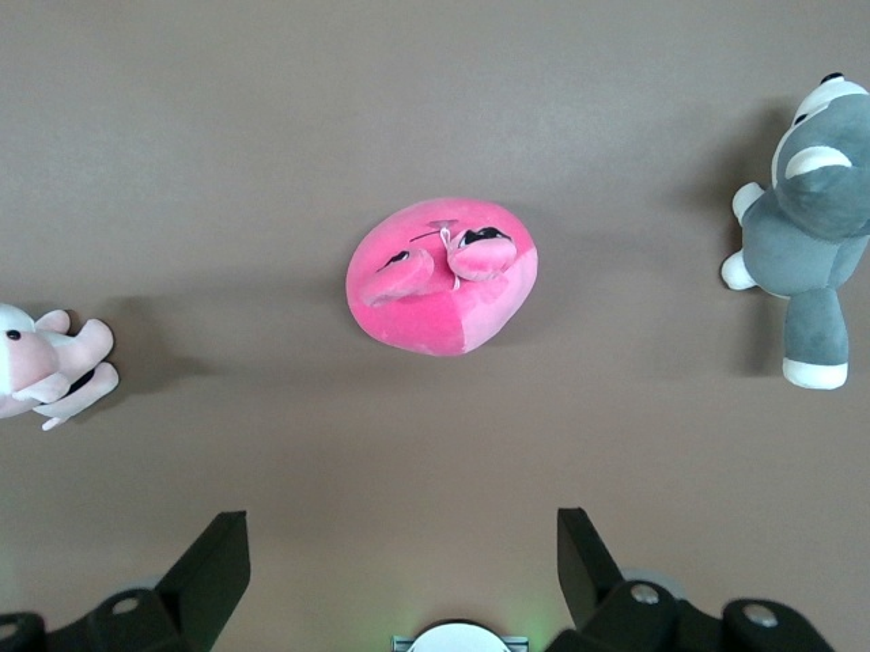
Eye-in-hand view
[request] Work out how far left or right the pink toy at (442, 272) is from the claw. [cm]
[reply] right: 1.7cm
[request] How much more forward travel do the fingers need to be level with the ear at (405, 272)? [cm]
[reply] 25.0cm
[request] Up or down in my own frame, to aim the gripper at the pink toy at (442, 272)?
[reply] up
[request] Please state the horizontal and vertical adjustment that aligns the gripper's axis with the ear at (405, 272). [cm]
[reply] left: 1.2cm; up: 7.4cm
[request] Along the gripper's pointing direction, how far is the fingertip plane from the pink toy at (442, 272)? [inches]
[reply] 11.1in
